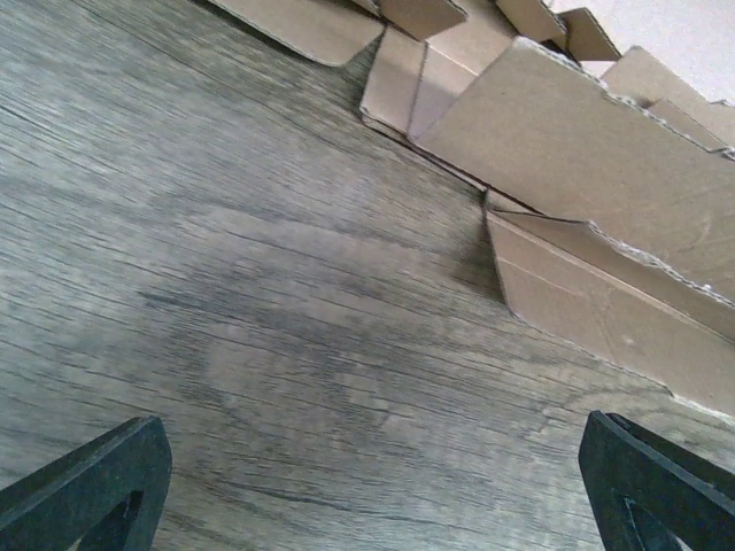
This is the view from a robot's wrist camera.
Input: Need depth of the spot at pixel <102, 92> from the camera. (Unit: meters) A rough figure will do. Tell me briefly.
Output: About 0.14 meters.
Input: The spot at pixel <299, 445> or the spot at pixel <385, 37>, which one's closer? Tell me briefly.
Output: The spot at pixel <299, 445> is closer to the camera.
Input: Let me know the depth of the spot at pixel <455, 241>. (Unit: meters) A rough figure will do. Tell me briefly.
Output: Approximately 0.17 meters.
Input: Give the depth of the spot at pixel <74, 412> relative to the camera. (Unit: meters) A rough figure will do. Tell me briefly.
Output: 0.11 meters.
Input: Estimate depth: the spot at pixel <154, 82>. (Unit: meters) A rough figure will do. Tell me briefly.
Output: Close to 0.14 meters.
